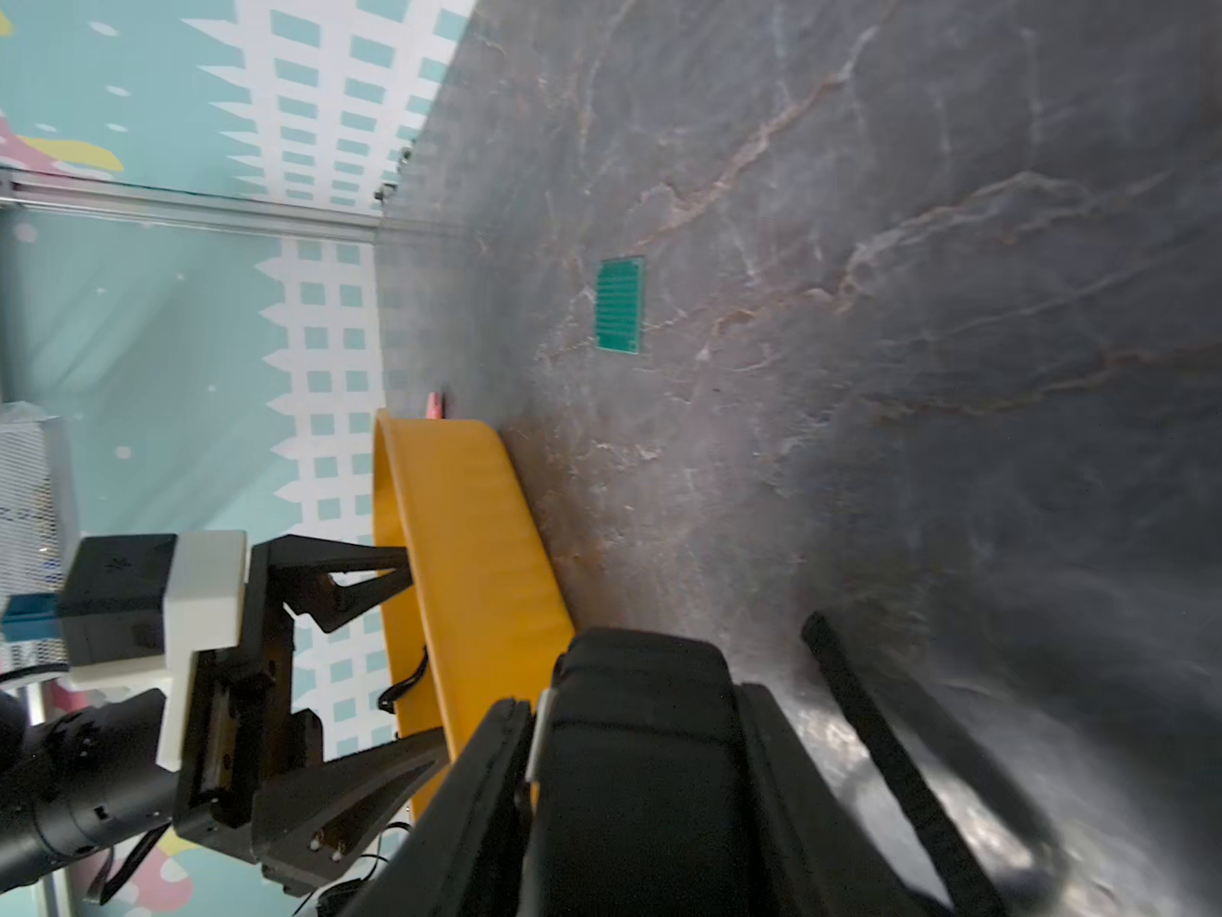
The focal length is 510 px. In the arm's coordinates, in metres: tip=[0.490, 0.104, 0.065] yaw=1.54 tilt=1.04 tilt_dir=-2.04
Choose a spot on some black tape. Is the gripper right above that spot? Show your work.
Black tape: at (641, 754)
Where the gripper would land: (814, 659)
Error right in the image ≈ 0.019 m, after correcting for the viewing angle (in raw pixels, the point is left of the landing spot)
Error up in the image ≈ 0.012 m, after correcting for the viewing angle (in raw pixels, the point is below the landing spot)
Image right, in the arm's axes = (cos(yaw), sin(yaw)) = (cos(1.54), sin(1.54)) = (0.031, 1.000)
Image up, in the arm's axes = (-sin(yaw), cos(yaw)) = (-1.000, 0.031)
Move = error right × image right + error up × image up = 0.019 × (0.031, 1.000) + 0.012 × (-1.000, 0.031) = (-0.011, 0.019) m
Goal = tip + move = (0.490, 0.104) + (-0.011, 0.019) = (0.479, 0.123) m
Distance to move = √((-0.011)² + 0.019²) = 0.022 m
Lined up (within 0.02 m)? 0.022 ≥ 0.02, so no
